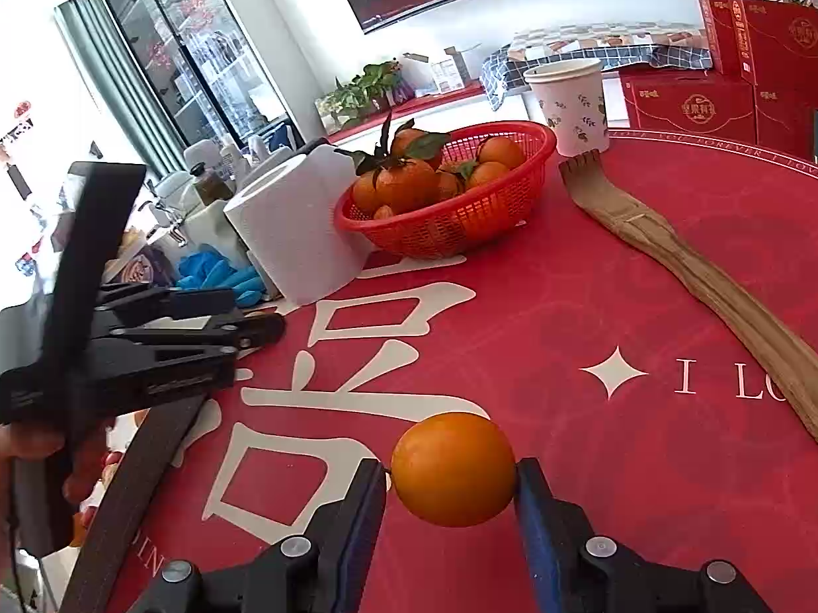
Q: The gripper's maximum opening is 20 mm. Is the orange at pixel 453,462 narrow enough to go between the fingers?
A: no
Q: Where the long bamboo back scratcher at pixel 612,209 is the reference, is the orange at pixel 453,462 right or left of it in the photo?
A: left
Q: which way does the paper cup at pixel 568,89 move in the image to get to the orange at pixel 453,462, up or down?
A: down
